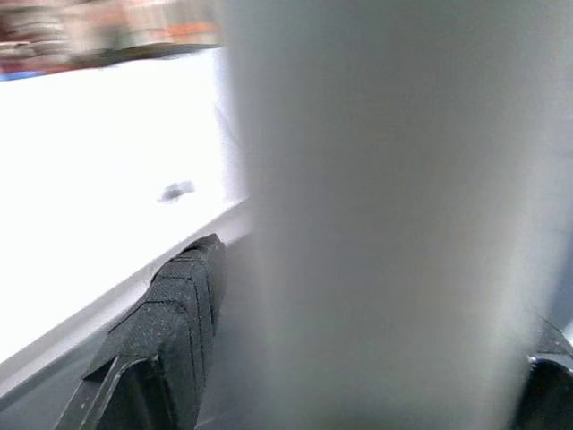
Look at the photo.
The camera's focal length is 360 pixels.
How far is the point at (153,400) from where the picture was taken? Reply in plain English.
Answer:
The camera is separated from the point at (153,400) by 6.4 cm.
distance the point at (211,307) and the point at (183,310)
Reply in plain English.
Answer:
Taking depth into account, the point at (211,307) and the point at (183,310) are 2.2 cm apart.
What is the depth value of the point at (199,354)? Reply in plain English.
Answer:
The point at (199,354) sits 7.5 cm from the camera.
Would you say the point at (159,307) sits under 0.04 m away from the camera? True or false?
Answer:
False.
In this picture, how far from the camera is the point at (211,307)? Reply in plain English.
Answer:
From the viewpoint of this photo, the point at (211,307) is 8.8 cm away.
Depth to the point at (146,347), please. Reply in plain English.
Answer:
From the lens, the point at (146,347) is about 5.6 cm away.
